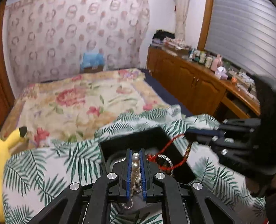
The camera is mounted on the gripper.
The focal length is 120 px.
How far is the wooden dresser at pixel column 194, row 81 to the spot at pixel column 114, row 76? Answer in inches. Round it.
Approximately 37 in.
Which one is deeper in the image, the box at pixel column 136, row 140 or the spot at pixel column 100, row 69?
The spot at pixel column 100, row 69.
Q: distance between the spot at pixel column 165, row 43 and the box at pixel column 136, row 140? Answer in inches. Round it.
Approximately 70 in.
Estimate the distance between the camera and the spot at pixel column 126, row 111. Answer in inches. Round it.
Approximately 31 in.
